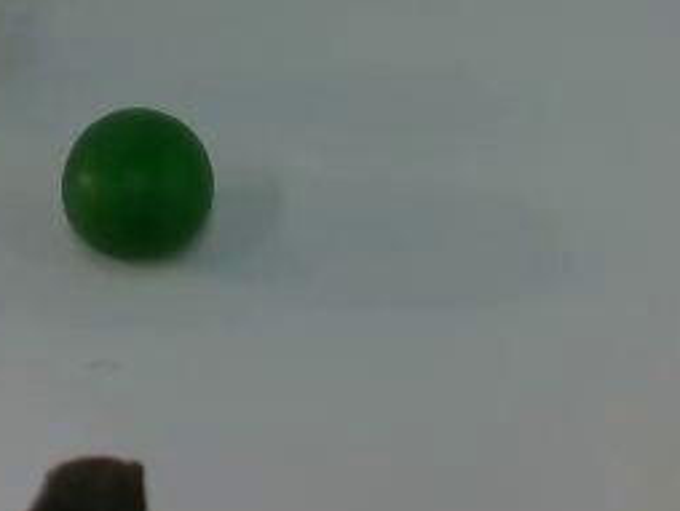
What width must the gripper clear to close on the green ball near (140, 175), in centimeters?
4.2 cm
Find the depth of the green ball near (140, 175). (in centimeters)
44.9 cm
